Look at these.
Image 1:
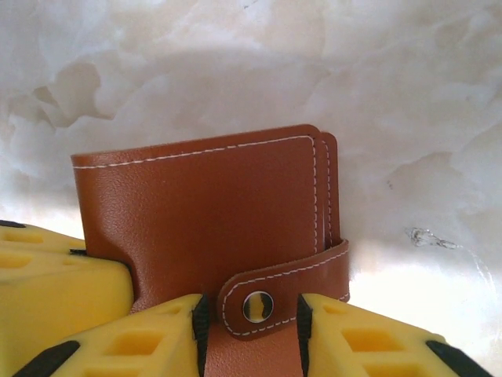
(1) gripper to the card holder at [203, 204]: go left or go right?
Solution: Left
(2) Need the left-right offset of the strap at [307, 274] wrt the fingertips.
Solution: 1.7 centimetres right
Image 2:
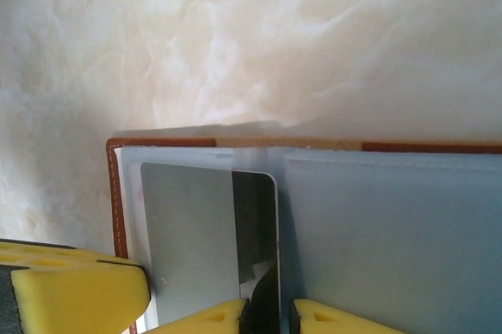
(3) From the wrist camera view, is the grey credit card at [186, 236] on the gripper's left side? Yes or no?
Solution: Yes
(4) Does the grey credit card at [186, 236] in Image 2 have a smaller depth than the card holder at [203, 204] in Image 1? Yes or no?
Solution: No
